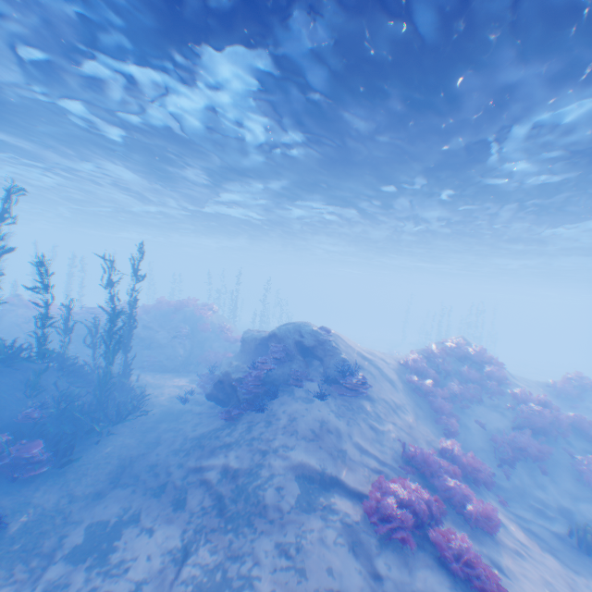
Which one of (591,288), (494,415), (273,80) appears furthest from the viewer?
(591,288)

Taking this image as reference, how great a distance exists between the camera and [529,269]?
37.2m

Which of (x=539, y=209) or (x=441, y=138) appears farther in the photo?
(x=539, y=209)

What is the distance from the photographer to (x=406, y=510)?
7.20m

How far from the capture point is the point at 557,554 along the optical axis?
29.7ft

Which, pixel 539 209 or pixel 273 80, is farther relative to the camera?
pixel 539 209

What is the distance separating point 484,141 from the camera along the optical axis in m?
11.3

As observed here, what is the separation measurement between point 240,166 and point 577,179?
16212 millimetres

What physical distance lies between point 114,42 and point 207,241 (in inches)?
1563

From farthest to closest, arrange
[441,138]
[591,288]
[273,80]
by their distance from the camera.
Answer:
[591,288] > [441,138] > [273,80]

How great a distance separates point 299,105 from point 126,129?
28.5 feet

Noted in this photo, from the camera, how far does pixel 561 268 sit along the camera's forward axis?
34.2 m

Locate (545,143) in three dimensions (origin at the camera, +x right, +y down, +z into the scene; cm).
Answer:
(927, -566, 1101)

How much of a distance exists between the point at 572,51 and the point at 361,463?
12259mm

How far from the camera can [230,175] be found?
704 inches

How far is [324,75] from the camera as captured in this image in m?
8.96

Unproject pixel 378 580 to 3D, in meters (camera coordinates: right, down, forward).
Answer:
(1.74, 5.98, 6.23)

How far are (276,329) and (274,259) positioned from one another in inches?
1900

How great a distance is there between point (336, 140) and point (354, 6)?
5757mm

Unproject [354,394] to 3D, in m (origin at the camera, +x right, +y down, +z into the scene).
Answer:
(2.28, 3.83, 11.50)

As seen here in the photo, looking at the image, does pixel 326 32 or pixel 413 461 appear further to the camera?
pixel 413 461

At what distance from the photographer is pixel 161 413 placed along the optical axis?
12.9 m

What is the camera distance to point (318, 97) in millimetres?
9984
